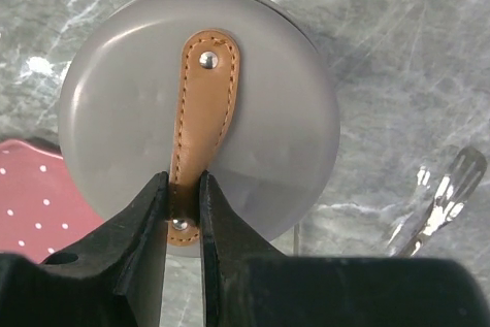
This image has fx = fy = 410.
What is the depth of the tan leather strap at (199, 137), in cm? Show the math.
Real size ≈ 1.6 cm
Opposite edges: (174, 135), (221, 140)
Apparent size = √((221 − 174)² + (140 − 135)²) = 47 px
Distance from the camera = focal length × real size / apparent size = 410 × 1.6 / 47 = 14.0 cm
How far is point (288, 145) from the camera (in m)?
0.14
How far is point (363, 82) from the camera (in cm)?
31.6
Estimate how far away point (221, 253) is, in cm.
7.7
